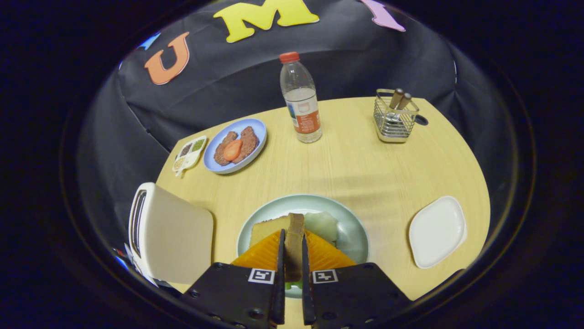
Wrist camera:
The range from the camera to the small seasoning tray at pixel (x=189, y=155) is 41.9 centimetres.
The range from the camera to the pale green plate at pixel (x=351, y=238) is 18.4 centimetres.
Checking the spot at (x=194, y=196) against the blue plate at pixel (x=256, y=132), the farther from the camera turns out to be the blue plate at pixel (x=256, y=132).
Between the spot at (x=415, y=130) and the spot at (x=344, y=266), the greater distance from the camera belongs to the spot at (x=415, y=130).
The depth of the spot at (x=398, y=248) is 15.7 centimetres.
